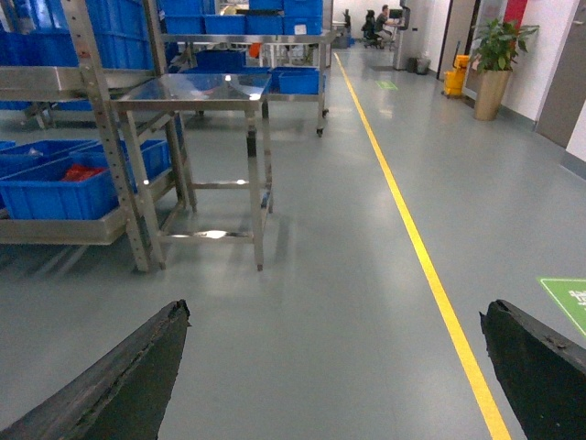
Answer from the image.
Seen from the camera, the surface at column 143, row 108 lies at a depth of 1347 mm.
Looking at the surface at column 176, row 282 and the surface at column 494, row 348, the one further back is the surface at column 176, row 282.
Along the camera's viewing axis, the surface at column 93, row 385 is 67 mm out.
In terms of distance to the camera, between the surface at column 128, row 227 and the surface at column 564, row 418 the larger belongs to the surface at column 128, row 227.
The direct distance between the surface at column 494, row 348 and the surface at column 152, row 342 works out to 85 mm.
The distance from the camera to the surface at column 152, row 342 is 79 mm.
